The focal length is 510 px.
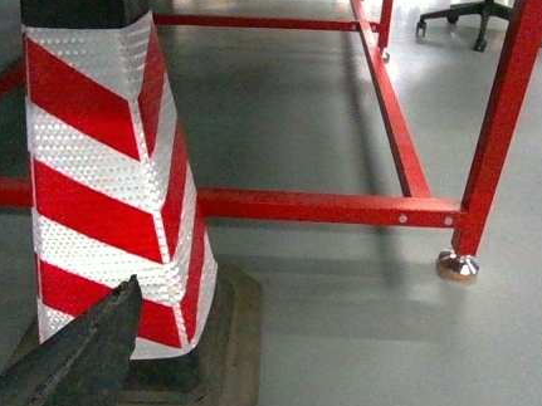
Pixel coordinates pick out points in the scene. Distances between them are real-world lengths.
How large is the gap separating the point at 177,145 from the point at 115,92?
14.1 centimetres

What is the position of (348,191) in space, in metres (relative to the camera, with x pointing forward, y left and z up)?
(1.188, -0.185, 0.027)

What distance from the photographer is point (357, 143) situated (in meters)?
1.398

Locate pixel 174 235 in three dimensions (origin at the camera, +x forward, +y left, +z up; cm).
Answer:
(61.3, 11.6, -3.9)

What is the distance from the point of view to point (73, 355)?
3.16 inches

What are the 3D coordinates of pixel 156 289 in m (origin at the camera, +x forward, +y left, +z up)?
(0.620, 0.138, -0.105)

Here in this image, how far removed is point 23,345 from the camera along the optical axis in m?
0.779

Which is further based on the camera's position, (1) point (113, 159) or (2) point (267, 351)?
(2) point (267, 351)

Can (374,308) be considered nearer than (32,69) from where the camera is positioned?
No

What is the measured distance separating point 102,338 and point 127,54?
46.3cm

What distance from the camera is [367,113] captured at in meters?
1.584

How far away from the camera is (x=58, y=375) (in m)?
0.076

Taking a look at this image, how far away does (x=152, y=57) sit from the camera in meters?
0.563

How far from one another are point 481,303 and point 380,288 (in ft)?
0.595

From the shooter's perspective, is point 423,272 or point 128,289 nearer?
point 128,289

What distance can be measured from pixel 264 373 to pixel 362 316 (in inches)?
8.22

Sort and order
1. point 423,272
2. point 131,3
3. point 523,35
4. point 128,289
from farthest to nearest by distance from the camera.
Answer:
1. point 423,272
2. point 523,35
3. point 131,3
4. point 128,289

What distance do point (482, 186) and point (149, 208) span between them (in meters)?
0.574

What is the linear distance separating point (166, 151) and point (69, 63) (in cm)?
14.5

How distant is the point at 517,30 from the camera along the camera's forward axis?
2.264ft

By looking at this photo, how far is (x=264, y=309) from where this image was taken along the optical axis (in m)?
0.886

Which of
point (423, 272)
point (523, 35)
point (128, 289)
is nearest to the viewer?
point (128, 289)

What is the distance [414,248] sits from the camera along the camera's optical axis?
1029 millimetres
